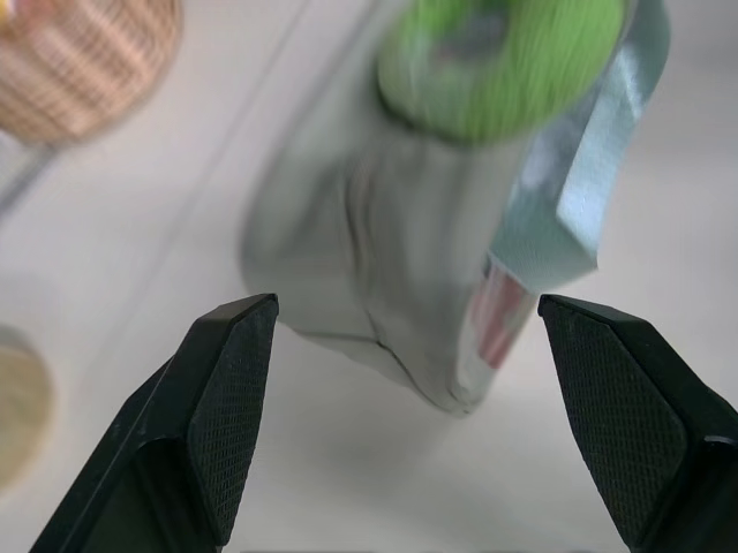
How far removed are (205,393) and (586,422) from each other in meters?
0.067

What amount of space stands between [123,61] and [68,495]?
0.375 m

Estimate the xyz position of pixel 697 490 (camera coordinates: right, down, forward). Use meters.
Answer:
(0.043, 0.028, 0.059)

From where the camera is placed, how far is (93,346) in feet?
1.050

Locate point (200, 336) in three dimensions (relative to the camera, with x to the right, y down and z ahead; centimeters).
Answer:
(-2.7, 1.0, 7.4)

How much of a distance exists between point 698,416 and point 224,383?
0.220 ft

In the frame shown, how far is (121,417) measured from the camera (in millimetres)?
62

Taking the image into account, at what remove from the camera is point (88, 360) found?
0.317m

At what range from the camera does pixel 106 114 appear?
13.91 inches

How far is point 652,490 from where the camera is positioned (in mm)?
65

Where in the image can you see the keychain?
[502,63]

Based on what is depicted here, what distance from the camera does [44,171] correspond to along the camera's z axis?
39.2 cm

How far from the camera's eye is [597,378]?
0.262 ft

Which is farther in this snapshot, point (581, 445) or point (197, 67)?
point (197, 67)

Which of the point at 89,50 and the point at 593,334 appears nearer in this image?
the point at 593,334

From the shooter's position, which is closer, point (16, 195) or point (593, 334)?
point (593, 334)

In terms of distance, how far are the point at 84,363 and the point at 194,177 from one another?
15.5 cm

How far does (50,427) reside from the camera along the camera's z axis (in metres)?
0.301
